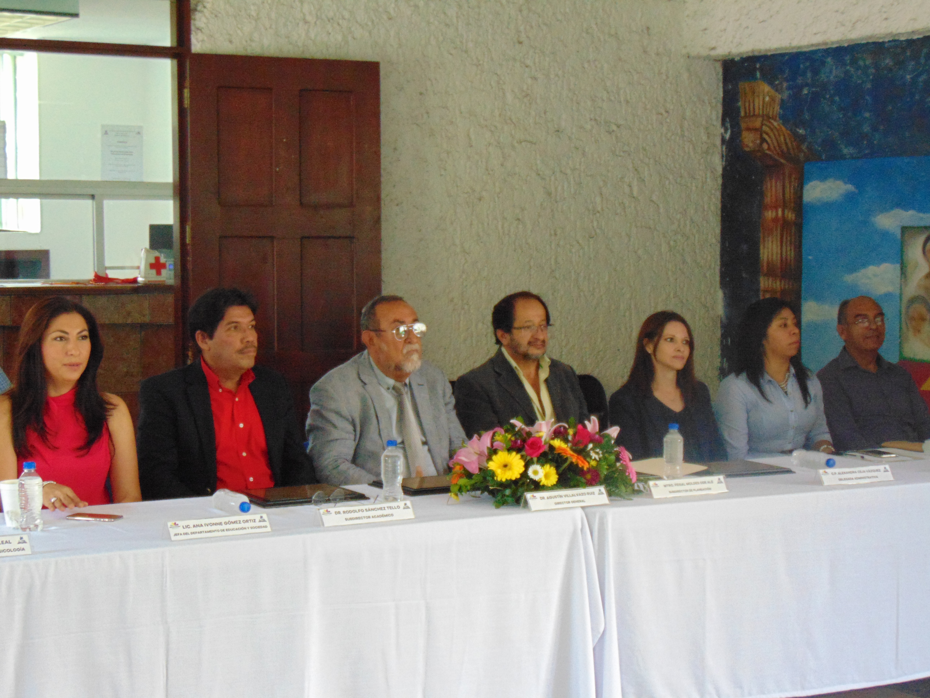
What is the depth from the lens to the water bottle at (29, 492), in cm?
523.4
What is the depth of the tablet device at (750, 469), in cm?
631.0
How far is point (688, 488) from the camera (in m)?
5.74
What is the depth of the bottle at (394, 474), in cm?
574.9
